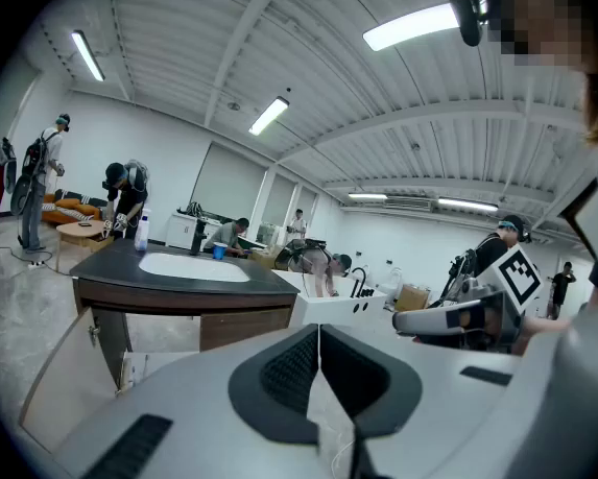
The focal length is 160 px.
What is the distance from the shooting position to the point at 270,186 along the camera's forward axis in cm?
436.8

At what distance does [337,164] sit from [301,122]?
1456 mm

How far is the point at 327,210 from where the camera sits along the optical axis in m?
5.477

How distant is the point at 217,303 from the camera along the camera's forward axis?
0.472 m

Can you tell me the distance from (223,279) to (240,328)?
200 mm

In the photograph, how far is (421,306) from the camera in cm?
278.9

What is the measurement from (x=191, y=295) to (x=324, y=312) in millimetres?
1014

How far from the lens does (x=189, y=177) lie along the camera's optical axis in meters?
3.153

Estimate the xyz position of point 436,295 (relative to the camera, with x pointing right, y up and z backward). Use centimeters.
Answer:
(345.4, -140.1, -298.6)

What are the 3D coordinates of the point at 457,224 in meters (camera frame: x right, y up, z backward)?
(4.023, 0.441, -2.912)

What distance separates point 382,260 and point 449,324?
492.9 cm

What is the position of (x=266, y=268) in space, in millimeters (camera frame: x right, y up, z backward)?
(-196, -175, -936)

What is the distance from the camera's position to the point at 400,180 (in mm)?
3055

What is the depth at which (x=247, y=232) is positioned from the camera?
14.040ft

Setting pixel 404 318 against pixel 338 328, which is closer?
pixel 338 328

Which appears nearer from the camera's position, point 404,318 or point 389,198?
point 404,318

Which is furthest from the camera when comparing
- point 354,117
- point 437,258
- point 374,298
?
point 437,258

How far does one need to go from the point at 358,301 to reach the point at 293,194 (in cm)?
399.9

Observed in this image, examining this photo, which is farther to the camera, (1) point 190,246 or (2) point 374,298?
(1) point 190,246

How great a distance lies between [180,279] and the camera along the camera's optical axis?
1.475 feet

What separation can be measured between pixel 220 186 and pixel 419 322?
435.5 centimetres

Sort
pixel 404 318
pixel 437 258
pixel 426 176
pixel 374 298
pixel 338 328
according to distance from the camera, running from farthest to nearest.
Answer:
pixel 437 258 > pixel 426 176 > pixel 374 298 > pixel 404 318 > pixel 338 328

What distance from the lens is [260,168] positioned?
13.780 ft
